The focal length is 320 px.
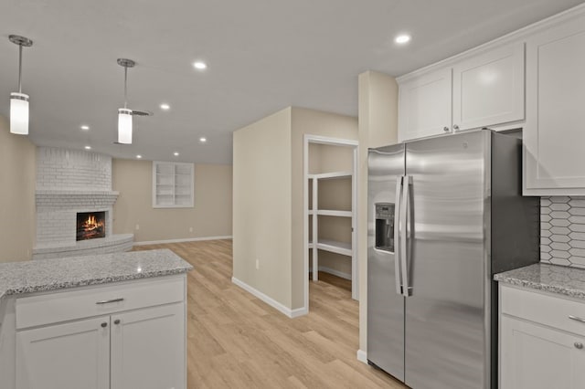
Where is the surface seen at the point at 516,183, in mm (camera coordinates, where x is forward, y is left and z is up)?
(2107, -1496, 76)

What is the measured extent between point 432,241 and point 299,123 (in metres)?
2.22

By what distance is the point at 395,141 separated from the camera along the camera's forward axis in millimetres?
2838

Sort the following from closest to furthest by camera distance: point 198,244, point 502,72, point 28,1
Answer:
point 28,1, point 502,72, point 198,244

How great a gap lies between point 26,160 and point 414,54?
666cm

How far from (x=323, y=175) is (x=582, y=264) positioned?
3293 mm

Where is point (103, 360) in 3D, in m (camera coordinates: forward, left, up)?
(1.87, 1.11, -0.98)

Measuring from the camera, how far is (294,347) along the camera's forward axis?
9.68 ft

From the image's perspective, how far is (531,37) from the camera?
2025mm

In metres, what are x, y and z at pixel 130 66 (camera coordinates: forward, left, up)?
(2.60, 1.34, 1.06)

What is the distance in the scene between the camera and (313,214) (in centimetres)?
506

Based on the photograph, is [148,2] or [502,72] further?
[502,72]

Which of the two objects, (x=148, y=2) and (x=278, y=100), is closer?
(x=148, y=2)

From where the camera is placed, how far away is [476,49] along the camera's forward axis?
2283 mm

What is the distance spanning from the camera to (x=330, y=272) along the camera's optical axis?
5.67 meters

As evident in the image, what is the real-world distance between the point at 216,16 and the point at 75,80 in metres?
1.87

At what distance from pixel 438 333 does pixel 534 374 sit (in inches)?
20.0

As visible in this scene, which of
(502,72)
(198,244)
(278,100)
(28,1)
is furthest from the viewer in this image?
(198,244)

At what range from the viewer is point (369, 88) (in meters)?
2.72

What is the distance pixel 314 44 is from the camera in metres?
2.25

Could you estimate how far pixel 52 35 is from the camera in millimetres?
2098

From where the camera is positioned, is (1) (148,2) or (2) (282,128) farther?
(2) (282,128)

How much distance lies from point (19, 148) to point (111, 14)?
4.86 m
